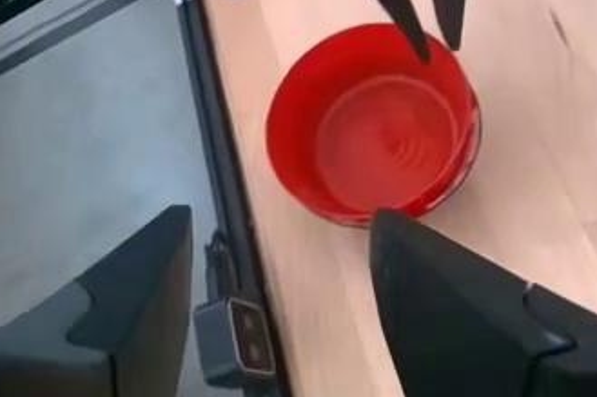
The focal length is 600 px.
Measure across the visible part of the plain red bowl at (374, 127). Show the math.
Physical size ≈ 12.1 cm
Opposite edges: (267, 139), (475, 106)
Apparent size = √((475 - 267)² + (139 - 106)²) = 211 px
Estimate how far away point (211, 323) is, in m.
0.353
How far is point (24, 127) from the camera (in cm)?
202.4
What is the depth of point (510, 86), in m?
0.387
